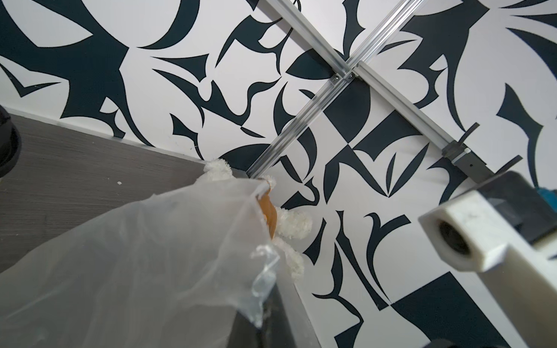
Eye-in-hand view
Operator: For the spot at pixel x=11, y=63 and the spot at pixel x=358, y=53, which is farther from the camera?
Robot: The spot at pixel x=358, y=53.
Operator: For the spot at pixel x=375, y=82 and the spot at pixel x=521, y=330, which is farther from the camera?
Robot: The spot at pixel x=375, y=82.
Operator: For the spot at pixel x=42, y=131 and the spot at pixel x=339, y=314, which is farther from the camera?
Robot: The spot at pixel x=339, y=314.
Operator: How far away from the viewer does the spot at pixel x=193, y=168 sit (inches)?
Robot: 25.6 inches.
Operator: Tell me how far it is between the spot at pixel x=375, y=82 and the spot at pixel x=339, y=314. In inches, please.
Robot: 21.4 inches.
